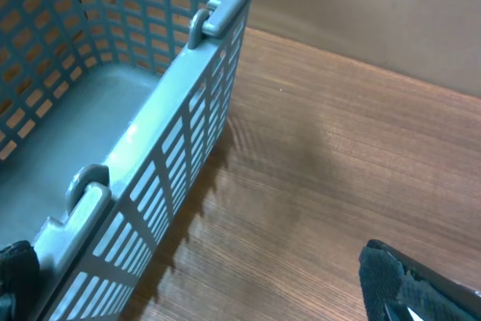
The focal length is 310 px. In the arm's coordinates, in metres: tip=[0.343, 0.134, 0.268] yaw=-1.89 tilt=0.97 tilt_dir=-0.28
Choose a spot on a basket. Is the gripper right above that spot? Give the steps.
Basket: at (63, 70)
Going straight down, the gripper lands at: (215, 305)
Gap right in the picture ≈ -0.210 m
Gap up in the picture ≈ 0.295 m
Picture right, in the arm's axes = (cos(yaw), sin(yaw)) = (cos(-1.89), sin(-1.89)) = (-0.314, -0.949)
Picture up, in the arm's axes = (-sin(yaw), cos(yaw)) = (0.949, -0.314)
Move = gap right · picture right + gap up · picture up = -0.210 · (-0.314, -0.949) + 0.295 · (0.949, -0.314) = (0.346, 0.107) m
Target = tip + move = (0.343, 0.134) + (0.346, 0.107) = (0.689, 0.241) m
Length of the move = √(0.346² + 0.107²) = 0.362 m
Lined up (within 0.02 m)? 0.362 ≥ 0.02, so no
